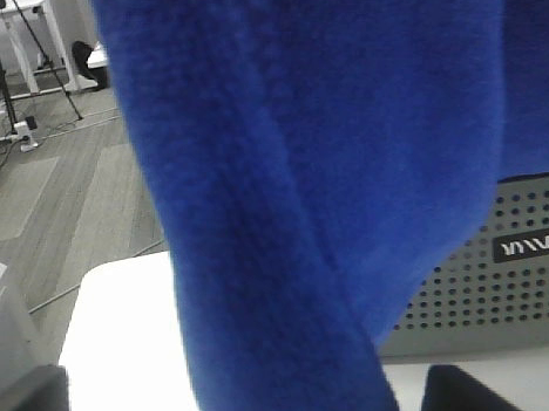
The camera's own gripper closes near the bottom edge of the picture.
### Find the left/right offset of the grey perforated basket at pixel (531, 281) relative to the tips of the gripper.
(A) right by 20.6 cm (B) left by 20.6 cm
A

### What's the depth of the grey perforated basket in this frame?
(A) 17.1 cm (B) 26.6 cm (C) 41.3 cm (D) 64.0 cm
C

